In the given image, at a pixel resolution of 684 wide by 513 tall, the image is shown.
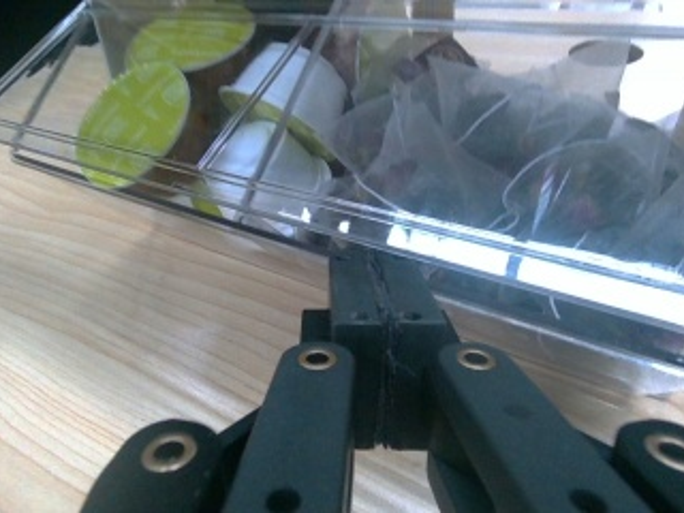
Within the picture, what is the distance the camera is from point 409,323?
81 mm

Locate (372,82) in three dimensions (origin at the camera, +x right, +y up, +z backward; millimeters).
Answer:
(12, 68, -182)

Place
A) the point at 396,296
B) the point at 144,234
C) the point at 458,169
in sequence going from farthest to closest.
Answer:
the point at 144,234
the point at 458,169
the point at 396,296

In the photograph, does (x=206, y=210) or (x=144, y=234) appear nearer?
(x=206, y=210)

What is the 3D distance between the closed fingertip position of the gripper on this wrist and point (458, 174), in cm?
6.1

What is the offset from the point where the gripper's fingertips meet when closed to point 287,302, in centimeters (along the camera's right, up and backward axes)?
(-3.1, -1.3, -10.5)

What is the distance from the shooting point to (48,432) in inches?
7.29

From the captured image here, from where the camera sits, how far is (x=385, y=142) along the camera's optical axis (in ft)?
0.532

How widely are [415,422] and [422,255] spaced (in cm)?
3.8

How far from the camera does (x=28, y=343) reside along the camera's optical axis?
0.222 metres

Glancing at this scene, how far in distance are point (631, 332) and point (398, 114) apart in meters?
0.104

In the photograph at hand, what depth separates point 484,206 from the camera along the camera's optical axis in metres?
0.144

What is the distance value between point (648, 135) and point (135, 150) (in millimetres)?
166

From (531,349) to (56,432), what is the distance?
19.3 centimetres

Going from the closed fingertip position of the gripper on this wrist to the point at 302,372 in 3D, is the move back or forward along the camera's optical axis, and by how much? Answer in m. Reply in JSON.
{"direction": "back", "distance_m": 0.043}

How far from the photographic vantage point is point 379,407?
8.5cm

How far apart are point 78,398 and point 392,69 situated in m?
0.189

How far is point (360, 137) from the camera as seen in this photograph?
0.560 feet

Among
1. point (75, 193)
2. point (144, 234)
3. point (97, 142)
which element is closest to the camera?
point (97, 142)

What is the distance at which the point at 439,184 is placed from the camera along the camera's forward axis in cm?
14.7

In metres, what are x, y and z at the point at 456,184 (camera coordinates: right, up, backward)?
(0.036, 0.023, -0.147)

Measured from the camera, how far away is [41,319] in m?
0.232

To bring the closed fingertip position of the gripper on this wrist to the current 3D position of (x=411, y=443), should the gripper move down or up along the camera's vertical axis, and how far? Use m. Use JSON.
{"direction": "down", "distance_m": 0.025}

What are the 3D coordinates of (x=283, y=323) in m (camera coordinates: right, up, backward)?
(-0.027, -0.030, -0.209)

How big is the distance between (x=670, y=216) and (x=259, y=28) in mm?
158

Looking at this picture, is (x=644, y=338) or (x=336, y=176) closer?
(x=644, y=338)

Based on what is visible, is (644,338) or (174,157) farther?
(174,157)
